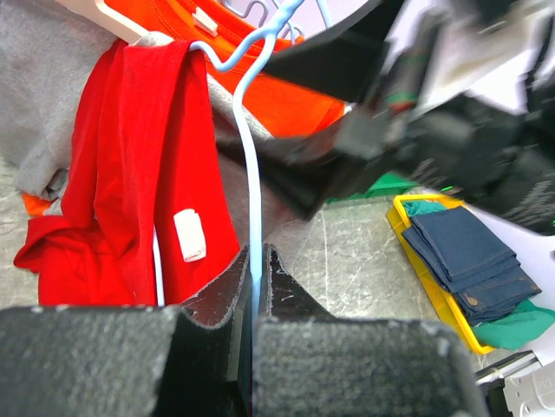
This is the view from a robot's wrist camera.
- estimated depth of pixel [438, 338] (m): 0.032
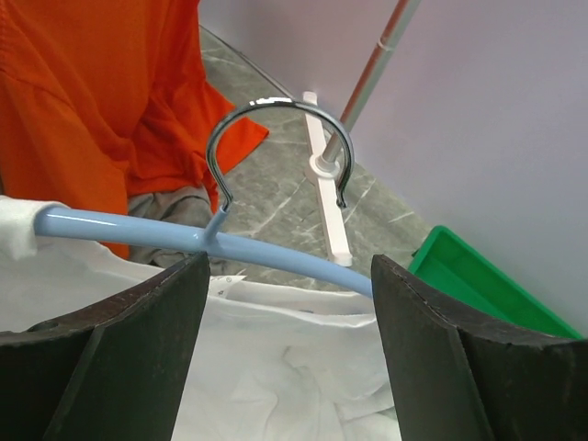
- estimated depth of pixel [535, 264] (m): 0.571
